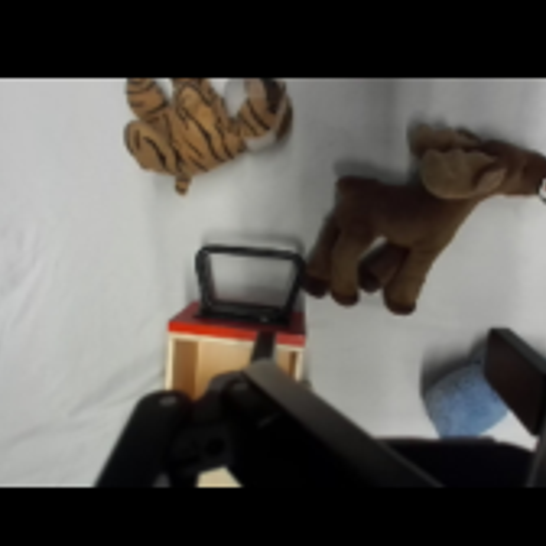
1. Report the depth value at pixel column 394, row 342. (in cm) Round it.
Close to 42cm.
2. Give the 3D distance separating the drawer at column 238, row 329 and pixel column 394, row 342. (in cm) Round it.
It's about 18cm.
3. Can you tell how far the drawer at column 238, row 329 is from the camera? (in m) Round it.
Around 0.34m.
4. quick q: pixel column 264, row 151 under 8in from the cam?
no
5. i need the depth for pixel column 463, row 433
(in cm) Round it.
The camera is 37cm from pixel column 463, row 433.
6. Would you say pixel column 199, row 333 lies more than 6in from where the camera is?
yes
